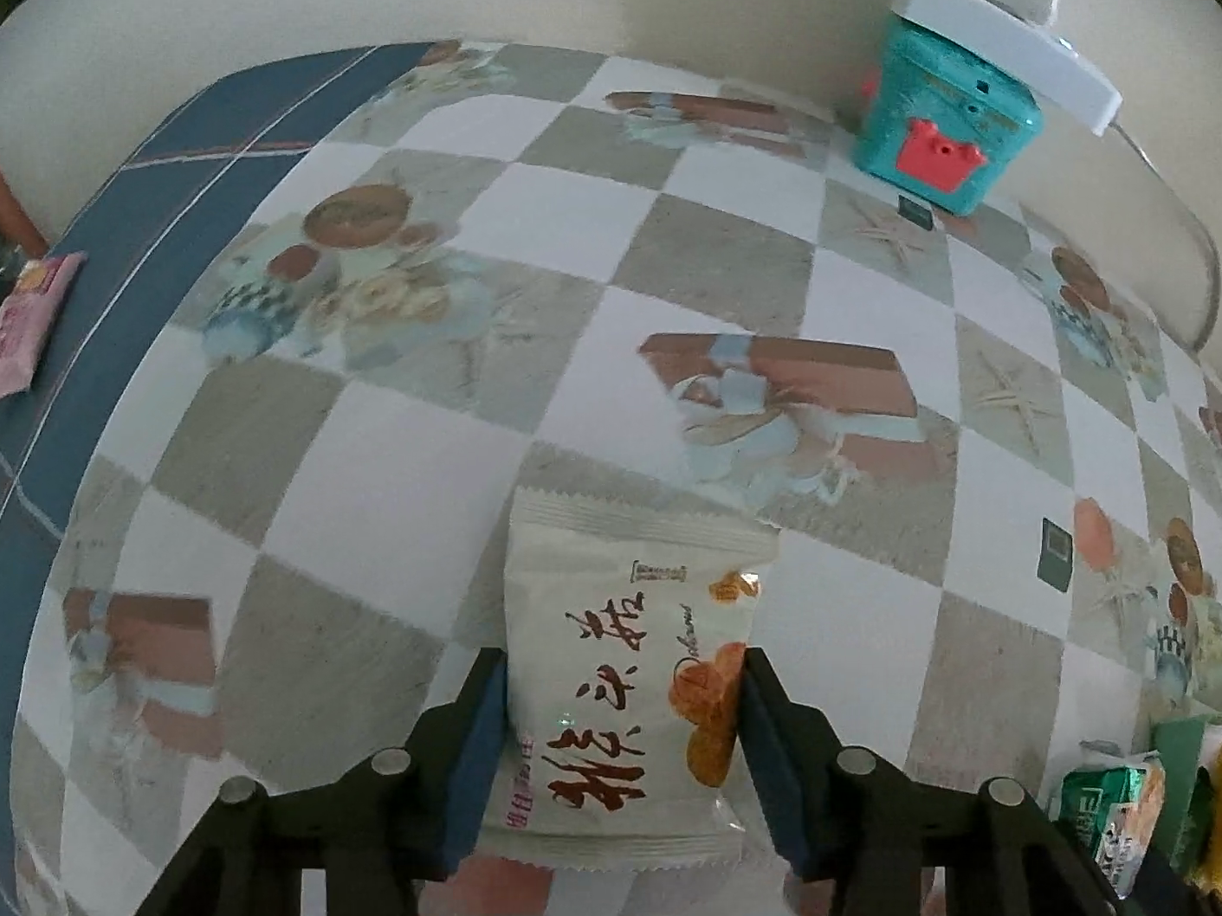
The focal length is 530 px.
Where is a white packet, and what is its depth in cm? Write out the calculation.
Location: (626, 608)
Edges: (509, 673), (736, 701)
Size in pixels = √((736 - 509)² + (701 - 673)²) = 229 px
Real size ≈ 4.8 cm
Distance from the camera = focal length × real size / size in pixels = 530 × 4.8 / 229 = 11.1 cm
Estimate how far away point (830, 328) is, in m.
0.165
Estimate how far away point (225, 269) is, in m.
0.163
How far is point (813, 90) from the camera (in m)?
0.215
